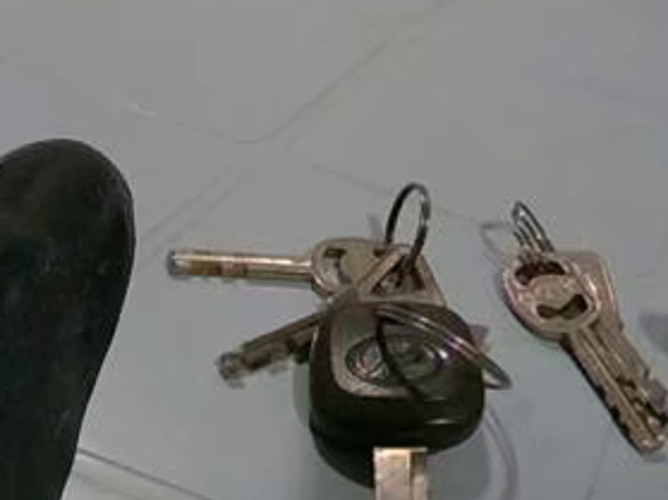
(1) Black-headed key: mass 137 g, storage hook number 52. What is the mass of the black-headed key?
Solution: The black-headed key has a mass of 137 g.
(2) What's the distance to the black-headed key at pixel <384, 388> from the camera position? Reply in plain English.
Solution: The black-headed key at pixel <384, 388> sits 18.8 cm from the camera.
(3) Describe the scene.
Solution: Two bunches of metal keys on rings lie on a pale grey surface with faint lines across it. The bunch nearer the middle includes a key with a chunky black head. A dark, rounded shape, probably part of the gripper, comes in from the left edge.
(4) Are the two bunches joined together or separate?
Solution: The two bunches are separate from each other.
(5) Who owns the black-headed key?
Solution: I can't tell who owns it from the photo.
